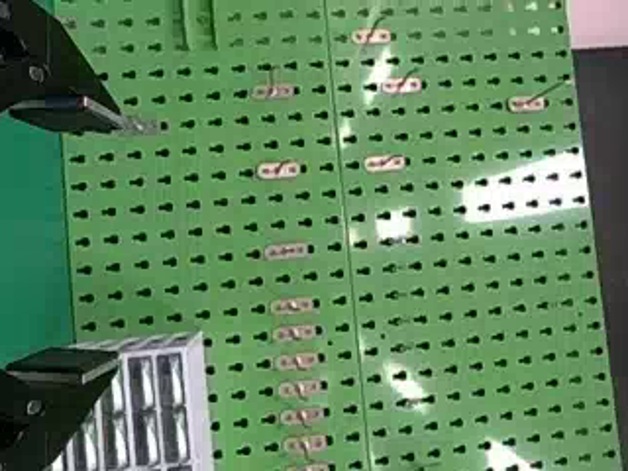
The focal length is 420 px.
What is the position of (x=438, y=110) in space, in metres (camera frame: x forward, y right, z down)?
(0.831, 0.242, -0.242)

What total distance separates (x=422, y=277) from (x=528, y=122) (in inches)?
14.86

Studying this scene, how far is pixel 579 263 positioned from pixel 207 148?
0.754 meters

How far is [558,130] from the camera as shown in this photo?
854 mm

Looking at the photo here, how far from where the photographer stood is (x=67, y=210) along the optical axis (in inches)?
29.07

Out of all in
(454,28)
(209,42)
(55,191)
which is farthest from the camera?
(454,28)

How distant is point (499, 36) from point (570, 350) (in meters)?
0.635

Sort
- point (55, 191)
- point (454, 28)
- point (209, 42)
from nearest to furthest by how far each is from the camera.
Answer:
1. point (55, 191)
2. point (209, 42)
3. point (454, 28)

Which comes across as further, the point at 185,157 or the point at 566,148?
the point at 566,148

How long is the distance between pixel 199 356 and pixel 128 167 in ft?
1.179

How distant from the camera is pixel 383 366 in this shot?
0.786 metres

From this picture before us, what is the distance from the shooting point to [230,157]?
778 millimetres

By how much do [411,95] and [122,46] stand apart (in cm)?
54.9

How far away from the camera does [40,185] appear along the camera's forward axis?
25.75 inches

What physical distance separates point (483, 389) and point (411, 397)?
144 mm

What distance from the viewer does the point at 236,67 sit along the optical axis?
795 mm

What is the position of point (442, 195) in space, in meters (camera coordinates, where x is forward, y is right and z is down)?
(0.820, 0.246, -0.077)

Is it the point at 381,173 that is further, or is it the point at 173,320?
the point at 381,173

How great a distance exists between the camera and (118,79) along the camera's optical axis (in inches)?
30.12

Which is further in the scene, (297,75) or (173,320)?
(297,75)

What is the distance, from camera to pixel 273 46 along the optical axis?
801 mm

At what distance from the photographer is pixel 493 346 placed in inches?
31.99

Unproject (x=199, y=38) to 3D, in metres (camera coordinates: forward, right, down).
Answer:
(0.788, -0.215, -0.370)
